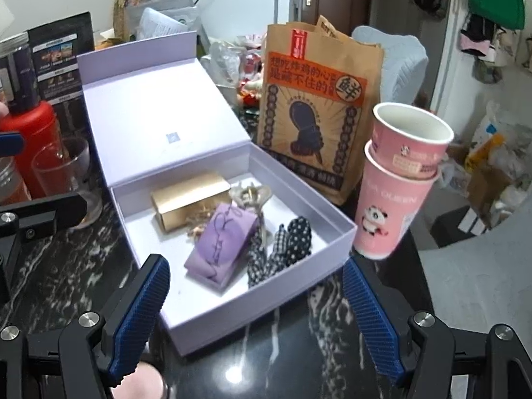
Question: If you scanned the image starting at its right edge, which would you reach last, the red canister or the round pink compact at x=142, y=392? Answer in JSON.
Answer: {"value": "the red canister"}

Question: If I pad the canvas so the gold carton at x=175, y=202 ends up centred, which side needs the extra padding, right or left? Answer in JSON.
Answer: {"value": "left"}

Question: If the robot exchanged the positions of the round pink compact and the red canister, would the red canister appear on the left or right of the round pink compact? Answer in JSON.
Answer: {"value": "right"}

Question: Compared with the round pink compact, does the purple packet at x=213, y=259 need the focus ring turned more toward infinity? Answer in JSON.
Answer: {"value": "yes"}

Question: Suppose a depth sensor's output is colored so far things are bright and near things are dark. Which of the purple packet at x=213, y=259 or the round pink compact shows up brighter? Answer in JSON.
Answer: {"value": "the purple packet"}

